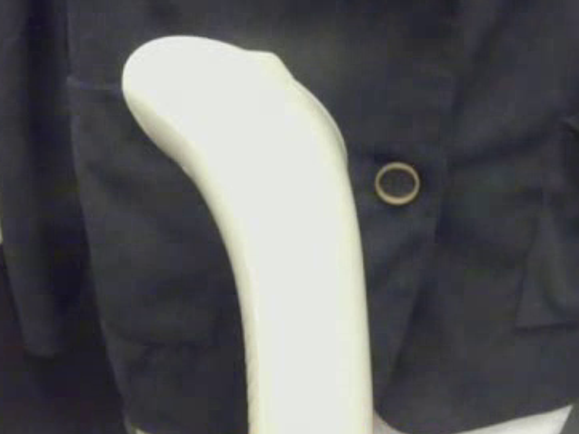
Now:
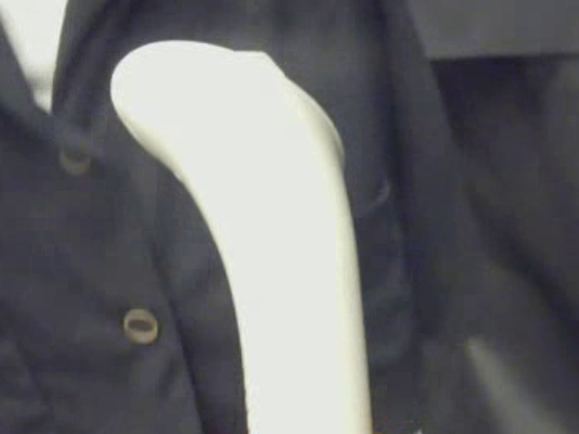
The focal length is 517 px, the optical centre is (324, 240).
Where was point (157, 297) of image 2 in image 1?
[435, 154]
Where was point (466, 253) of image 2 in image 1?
out of view
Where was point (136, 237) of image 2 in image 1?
[446, 83]
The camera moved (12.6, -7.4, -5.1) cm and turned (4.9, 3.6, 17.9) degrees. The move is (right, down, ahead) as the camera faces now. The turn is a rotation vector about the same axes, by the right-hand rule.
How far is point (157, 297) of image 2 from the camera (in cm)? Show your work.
In image 1: (435, 154)
Lens distortion: too large to triangulate
Estimated depth ≈ 29.6 cm
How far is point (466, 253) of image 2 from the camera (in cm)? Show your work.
In image 1: out of view, so can't triangulate
Estimated depth ≈ 38.8 cm
